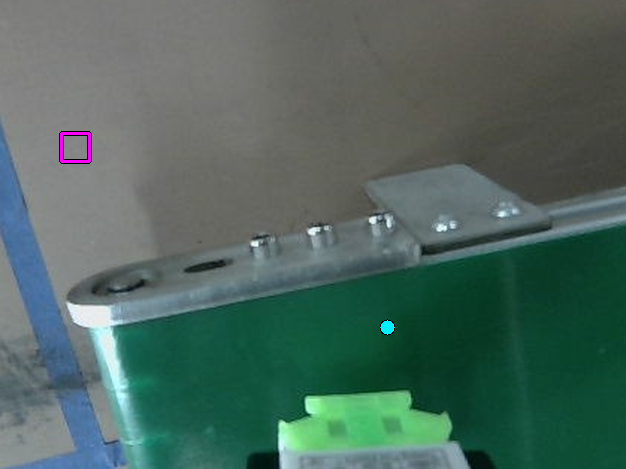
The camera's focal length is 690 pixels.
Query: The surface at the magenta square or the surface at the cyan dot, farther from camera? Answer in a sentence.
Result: The surface at the magenta square is the more distant one.
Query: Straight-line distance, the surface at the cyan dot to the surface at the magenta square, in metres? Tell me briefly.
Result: Best guess: 0.113 m.
